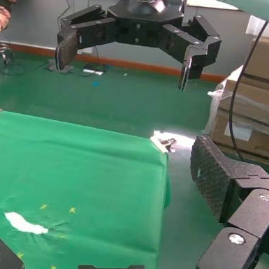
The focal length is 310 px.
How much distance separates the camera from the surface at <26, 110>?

Roughly 255.4 centimeters.

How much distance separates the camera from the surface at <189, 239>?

Roughly 167.1 centimeters.

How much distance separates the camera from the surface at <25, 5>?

Roughly 340.0 centimeters.

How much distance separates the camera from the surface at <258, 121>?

Roughly 197.0 centimeters.

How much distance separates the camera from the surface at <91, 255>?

Roughly 55.5 centimeters.

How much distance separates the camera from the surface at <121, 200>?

Roughly 68.0 centimeters.

